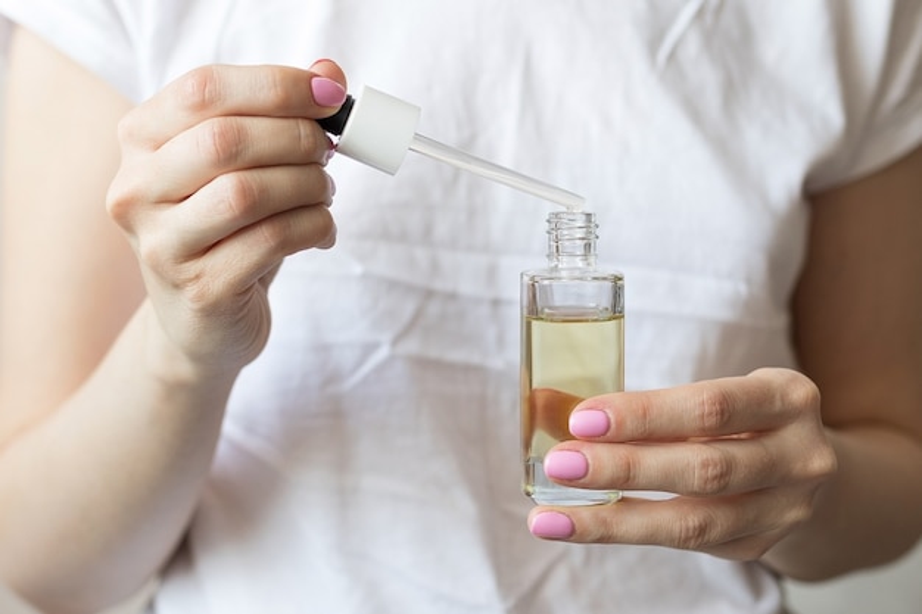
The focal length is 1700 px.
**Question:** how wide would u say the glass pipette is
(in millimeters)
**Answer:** 20 millimeters

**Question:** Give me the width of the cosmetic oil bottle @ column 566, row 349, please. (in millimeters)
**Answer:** I'd put it at 32 millimeters.

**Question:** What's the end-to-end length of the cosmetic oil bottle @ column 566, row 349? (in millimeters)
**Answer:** 93 millimeters or so.

